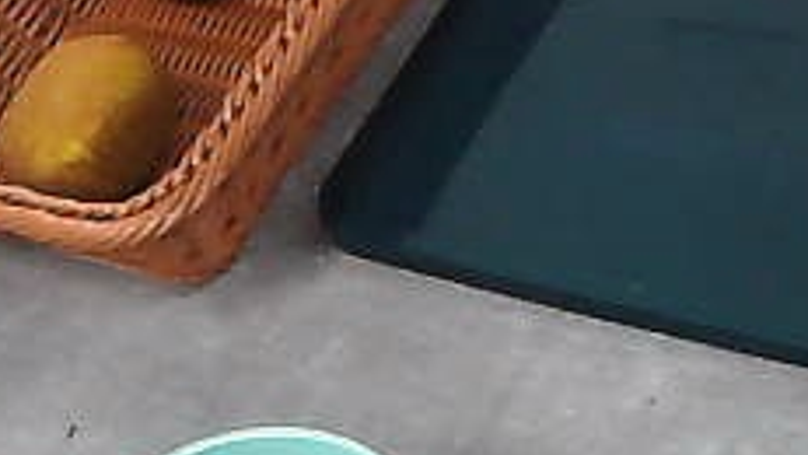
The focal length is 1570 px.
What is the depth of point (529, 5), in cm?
58.1
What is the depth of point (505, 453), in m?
0.476
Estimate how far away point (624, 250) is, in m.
0.499
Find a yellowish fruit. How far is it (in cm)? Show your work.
Position in the image: (96, 113)
Opposite edges: (12, 98), (177, 131)
Size in the image = √((177 - 12)² + (131 - 98)²) = 168 px
Actual size ≈ 5.9 cm
Depth = focal length × actual size / size in the image = 1570 × 5.9 / 168 = 55.1 cm
